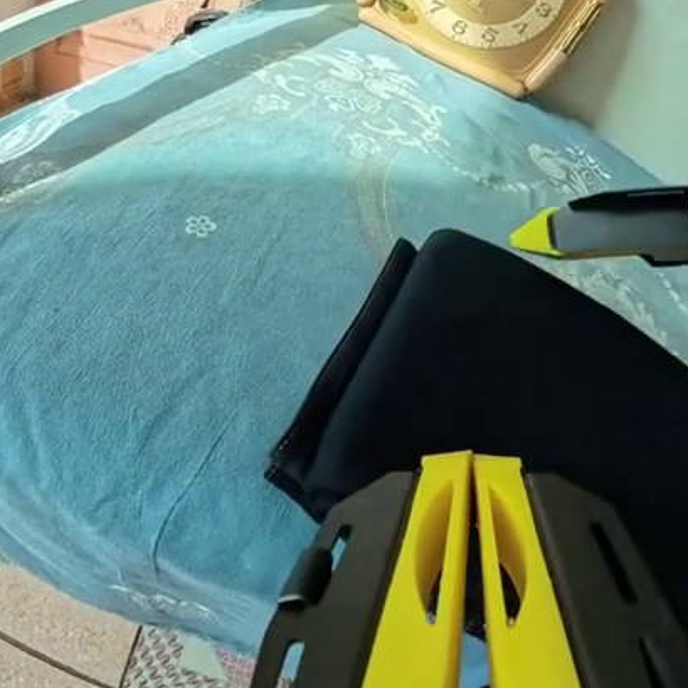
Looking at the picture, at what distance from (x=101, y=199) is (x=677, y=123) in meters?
1.354

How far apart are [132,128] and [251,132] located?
0.148 m

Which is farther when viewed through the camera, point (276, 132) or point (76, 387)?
point (276, 132)

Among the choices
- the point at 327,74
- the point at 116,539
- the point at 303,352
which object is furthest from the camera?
the point at 327,74

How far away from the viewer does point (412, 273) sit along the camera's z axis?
40.6 centimetres

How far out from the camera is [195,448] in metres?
0.325

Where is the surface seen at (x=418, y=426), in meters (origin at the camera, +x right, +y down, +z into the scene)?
(0.048, 0.053, 0.304)

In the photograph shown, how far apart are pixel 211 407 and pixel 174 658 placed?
76.8cm

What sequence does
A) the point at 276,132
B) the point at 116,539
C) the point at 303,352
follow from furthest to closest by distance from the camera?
the point at 276,132 > the point at 303,352 > the point at 116,539

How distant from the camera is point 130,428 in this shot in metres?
0.322

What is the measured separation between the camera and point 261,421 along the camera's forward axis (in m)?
0.349

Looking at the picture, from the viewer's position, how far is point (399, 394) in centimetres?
32.0

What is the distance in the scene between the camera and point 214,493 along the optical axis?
0.312m

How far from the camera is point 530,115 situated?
102.6 cm

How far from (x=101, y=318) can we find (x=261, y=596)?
0.809 ft

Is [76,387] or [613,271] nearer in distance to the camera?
[76,387]

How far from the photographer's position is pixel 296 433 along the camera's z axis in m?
0.309

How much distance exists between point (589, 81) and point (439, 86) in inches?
19.97

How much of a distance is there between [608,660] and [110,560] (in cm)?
38.6

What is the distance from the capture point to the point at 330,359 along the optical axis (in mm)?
363

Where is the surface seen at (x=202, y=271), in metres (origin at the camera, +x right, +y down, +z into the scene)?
(-0.126, -0.067, 0.426)

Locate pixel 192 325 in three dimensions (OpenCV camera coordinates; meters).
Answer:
(-0.123, -0.018, 0.388)

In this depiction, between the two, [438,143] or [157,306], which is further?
[438,143]
